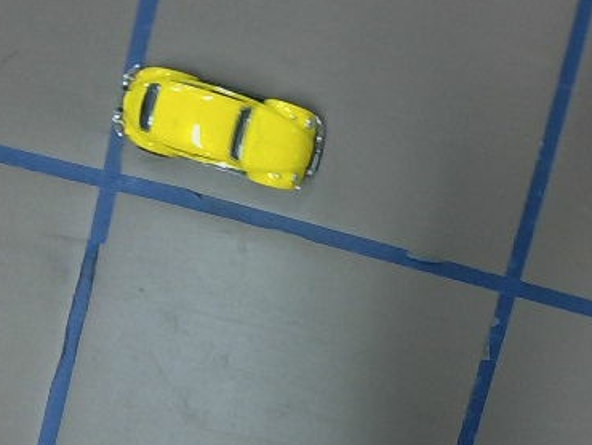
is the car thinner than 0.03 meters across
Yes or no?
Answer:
no
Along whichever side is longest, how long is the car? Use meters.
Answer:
about 0.113 meters
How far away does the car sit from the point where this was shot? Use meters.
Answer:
about 0.395 meters
